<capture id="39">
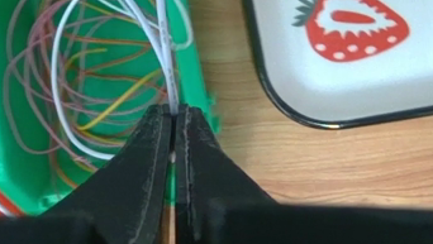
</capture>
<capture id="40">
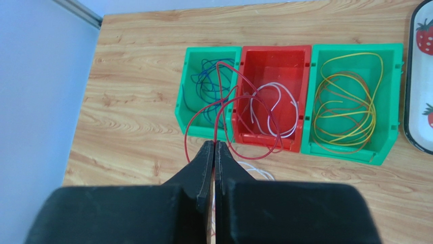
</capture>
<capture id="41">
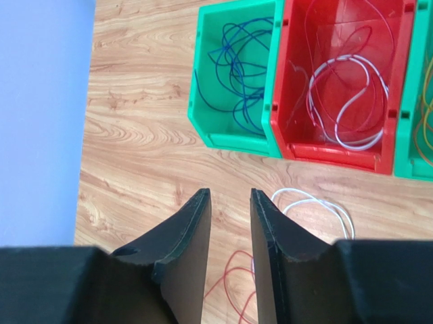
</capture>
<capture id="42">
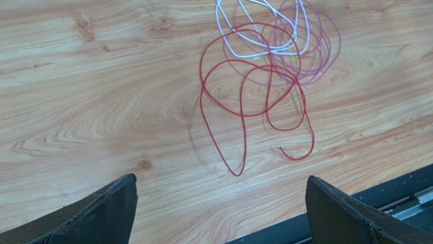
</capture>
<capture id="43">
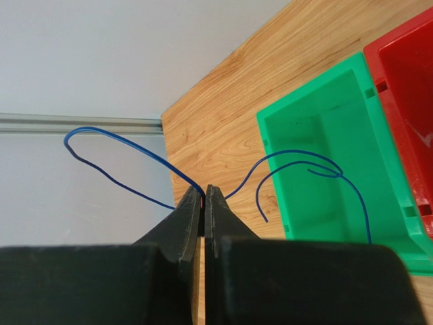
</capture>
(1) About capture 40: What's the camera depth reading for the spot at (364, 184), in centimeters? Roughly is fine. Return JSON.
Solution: {"result_cm": 37}
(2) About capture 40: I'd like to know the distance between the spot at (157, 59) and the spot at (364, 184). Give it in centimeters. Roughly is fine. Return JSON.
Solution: {"result_cm": 54}
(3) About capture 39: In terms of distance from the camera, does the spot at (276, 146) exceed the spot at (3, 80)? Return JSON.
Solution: {"result": true}
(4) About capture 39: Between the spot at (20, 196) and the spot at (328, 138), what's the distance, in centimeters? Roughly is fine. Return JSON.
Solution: {"result_cm": 19}
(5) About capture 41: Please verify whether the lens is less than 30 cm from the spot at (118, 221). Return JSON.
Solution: {"result": false}
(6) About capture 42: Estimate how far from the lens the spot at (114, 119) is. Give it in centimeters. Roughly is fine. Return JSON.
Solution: {"result_cm": 37}
